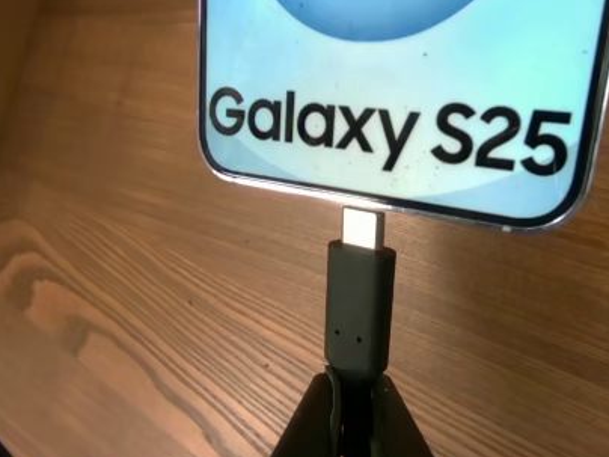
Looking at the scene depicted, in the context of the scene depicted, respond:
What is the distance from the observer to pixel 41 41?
708 millimetres

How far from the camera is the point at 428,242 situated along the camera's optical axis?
335 mm

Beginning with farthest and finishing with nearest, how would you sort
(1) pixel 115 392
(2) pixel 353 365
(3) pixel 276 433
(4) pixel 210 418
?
(1) pixel 115 392 → (4) pixel 210 418 → (3) pixel 276 433 → (2) pixel 353 365

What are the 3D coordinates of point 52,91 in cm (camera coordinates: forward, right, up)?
(66.5, -32.6, 17.9)

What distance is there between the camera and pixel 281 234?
1.347 feet

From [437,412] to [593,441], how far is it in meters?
0.092

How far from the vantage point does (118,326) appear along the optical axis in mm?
511

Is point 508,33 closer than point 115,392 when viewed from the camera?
Yes

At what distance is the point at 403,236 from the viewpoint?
346 mm

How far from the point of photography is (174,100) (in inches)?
20.45

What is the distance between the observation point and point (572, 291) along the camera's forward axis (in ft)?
0.911

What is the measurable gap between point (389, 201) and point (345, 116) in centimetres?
1.6

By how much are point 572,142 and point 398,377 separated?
294 mm

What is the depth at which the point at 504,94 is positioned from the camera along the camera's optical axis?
66 millimetres

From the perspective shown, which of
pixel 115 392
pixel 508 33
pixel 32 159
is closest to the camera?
pixel 508 33

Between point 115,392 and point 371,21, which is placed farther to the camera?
point 115,392

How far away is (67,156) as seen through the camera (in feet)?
2.023

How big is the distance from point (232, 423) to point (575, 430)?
0.258m

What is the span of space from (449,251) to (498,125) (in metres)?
0.269

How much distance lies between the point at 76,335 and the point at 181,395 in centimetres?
17.2

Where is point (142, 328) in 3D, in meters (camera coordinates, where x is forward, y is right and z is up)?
(0.490, -0.154, -0.095)

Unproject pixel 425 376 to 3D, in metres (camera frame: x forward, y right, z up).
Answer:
(0.321, 0.081, -0.098)

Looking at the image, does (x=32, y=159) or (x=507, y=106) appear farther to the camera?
(x=32, y=159)
